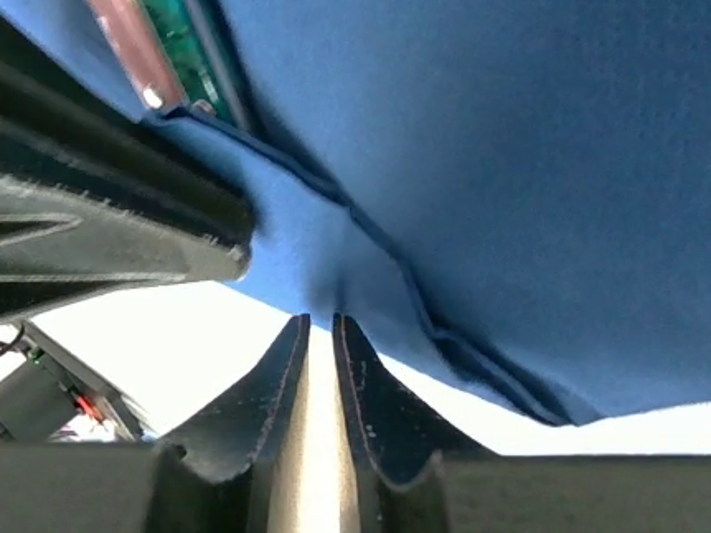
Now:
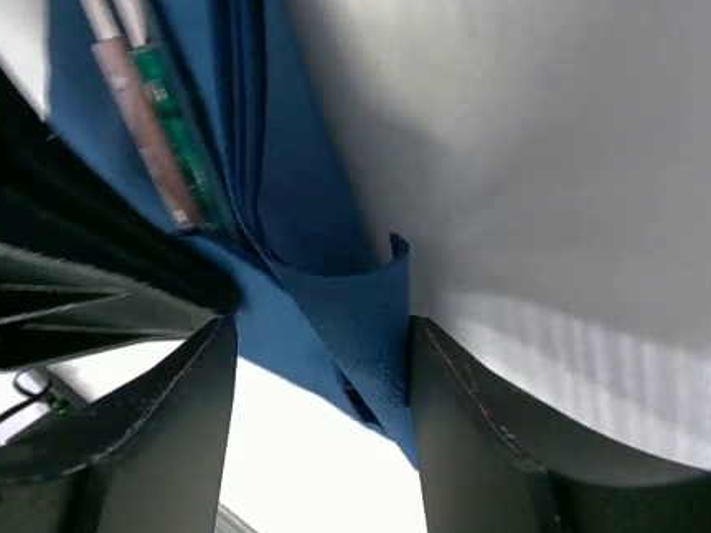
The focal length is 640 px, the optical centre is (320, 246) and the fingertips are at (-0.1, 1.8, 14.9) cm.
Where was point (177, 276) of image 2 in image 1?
[156, 189]
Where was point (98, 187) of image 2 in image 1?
[9, 41]
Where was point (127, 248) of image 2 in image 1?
[69, 145]
